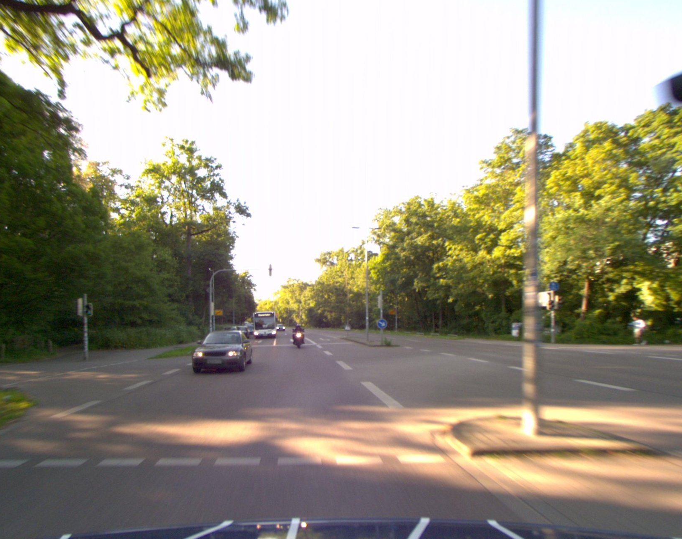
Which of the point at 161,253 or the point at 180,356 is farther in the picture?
the point at 161,253

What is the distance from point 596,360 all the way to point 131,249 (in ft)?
90.7

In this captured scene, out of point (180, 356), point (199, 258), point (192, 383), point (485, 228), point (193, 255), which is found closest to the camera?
point (192, 383)

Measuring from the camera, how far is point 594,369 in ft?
42.6

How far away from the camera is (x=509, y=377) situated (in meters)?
11.6

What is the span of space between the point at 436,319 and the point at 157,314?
34.1 m

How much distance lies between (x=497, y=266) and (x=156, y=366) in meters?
30.4

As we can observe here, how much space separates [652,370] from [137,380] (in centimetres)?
1590

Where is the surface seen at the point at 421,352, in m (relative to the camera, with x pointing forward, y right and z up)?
(20.90, 4.21, -4.52)

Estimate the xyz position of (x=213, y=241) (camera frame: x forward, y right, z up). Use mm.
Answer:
(51029, -17498, 3756)

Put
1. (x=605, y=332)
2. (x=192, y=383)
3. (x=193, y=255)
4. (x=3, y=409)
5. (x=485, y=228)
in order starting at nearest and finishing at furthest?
(x=3, y=409) < (x=192, y=383) < (x=605, y=332) < (x=485, y=228) < (x=193, y=255)

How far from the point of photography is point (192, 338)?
33.1m

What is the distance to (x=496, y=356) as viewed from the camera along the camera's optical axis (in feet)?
57.2

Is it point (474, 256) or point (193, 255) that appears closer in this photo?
point (474, 256)

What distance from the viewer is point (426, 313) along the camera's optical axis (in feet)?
171

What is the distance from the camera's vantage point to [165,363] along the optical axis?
16335 mm

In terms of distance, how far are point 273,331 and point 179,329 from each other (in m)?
12.0

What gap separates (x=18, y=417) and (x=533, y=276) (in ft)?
28.5

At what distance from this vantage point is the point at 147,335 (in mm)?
25020

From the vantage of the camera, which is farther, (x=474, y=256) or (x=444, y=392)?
(x=474, y=256)

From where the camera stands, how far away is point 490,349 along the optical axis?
72.4ft

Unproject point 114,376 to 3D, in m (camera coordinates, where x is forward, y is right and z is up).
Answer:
(11.86, -7.78, -3.58)

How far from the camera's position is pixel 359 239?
2448 inches
